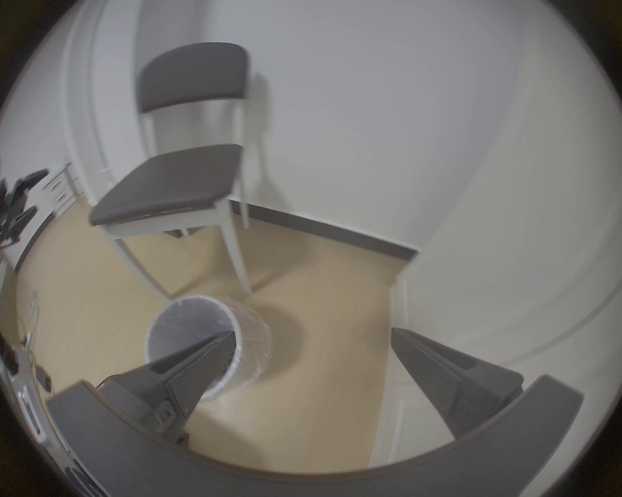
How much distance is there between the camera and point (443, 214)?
23.31 inches

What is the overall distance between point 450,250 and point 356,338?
1.379 feet

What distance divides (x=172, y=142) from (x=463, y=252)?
1.153 metres

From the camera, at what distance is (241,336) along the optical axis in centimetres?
30.1

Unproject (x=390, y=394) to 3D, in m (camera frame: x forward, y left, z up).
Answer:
(0.353, -0.223, -0.410)

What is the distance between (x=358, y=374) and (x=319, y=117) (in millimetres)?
874

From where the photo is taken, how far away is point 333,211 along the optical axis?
29.57 inches

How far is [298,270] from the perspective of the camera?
0.716 metres

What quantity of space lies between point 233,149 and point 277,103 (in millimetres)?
246

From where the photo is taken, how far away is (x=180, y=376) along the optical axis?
44 millimetres

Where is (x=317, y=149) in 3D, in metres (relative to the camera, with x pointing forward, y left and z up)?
(0.572, -0.022, 0.373)

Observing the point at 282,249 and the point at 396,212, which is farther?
the point at 282,249

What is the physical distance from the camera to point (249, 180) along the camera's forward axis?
29.12 inches

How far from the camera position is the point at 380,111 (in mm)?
418

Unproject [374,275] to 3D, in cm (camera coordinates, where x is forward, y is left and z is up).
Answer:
(74.9, -29.5, -12.0)

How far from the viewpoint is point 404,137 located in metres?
0.452

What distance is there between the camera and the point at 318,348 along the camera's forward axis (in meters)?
0.514

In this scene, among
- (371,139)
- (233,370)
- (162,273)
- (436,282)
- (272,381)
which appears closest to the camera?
(233,370)

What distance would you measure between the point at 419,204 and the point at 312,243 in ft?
1.688

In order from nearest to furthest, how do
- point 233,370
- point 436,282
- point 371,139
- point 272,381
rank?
point 233,370
point 436,282
point 272,381
point 371,139

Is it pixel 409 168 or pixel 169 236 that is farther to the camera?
pixel 169 236

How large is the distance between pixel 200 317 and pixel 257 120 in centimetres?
69.6

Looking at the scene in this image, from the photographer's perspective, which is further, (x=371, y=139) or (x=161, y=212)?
(x=371, y=139)
